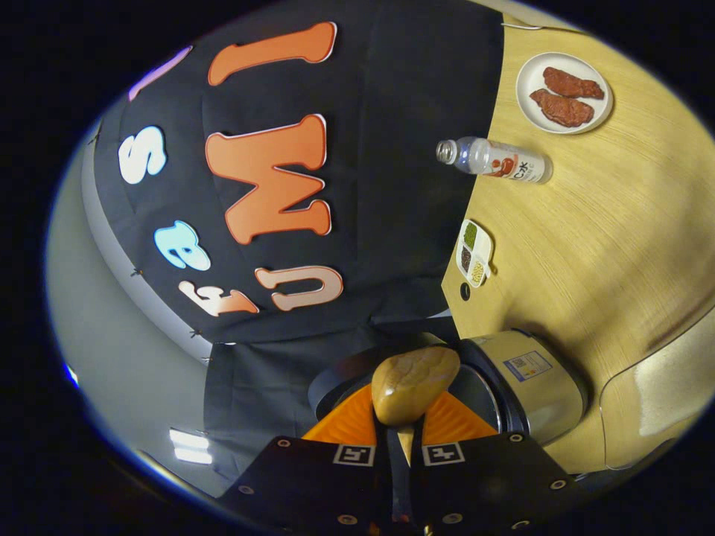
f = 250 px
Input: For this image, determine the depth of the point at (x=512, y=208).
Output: 41.8 cm from the camera.
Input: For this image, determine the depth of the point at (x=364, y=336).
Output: 107.5 cm from the camera.
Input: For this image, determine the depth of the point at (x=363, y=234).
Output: 71.0 cm from the camera.
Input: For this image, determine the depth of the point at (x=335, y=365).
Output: 27.8 cm from the camera.
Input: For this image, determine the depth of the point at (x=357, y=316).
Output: 100.2 cm from the camera.
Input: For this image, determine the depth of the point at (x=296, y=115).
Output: 42.0 cm from the camera.
